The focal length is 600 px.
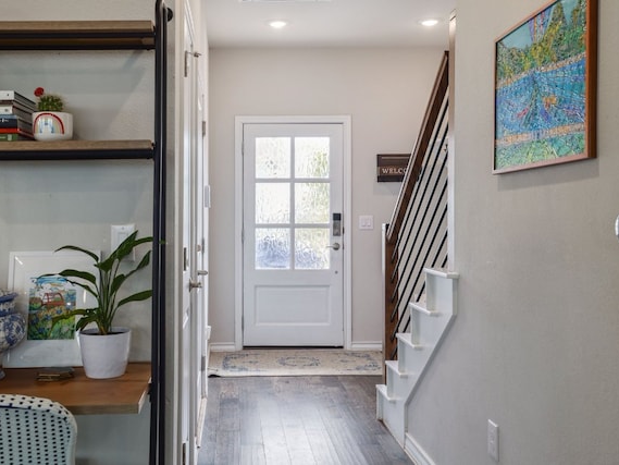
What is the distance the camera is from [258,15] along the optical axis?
173 inches

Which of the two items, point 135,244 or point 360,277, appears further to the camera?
point 360,277

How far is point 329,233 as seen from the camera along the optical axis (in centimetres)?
531

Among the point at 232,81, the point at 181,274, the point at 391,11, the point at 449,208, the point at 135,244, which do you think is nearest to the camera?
the point at 135,244

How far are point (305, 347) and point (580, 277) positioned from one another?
12.9 feet

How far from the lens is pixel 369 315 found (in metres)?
5.35

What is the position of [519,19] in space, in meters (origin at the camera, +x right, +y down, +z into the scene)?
(0.67, -0.68, 1.94)

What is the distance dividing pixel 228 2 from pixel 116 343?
312 cm

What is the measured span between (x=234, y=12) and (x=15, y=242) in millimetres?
2991

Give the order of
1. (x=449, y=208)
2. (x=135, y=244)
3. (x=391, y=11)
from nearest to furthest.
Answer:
(x=135, y=244) → (x=449, y=208) → (x=391, y=11)

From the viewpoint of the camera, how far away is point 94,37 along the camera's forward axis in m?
1.70

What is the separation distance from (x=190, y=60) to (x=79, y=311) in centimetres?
136

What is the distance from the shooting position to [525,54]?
1868 mm

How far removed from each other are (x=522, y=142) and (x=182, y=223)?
1183mm

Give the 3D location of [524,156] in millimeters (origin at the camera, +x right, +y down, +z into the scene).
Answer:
(666, -235, 1871)

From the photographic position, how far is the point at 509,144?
1.98 meters

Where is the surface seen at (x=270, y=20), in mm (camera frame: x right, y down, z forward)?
(-296, -1598, 4510)

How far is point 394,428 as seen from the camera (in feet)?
10.8

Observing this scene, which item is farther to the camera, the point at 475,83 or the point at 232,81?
the point at 232,81

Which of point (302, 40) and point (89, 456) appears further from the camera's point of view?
point (302, 40)

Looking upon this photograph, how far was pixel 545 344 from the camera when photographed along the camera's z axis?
176 centimetres

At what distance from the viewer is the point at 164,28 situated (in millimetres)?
1725

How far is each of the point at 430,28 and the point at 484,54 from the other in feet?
9.35
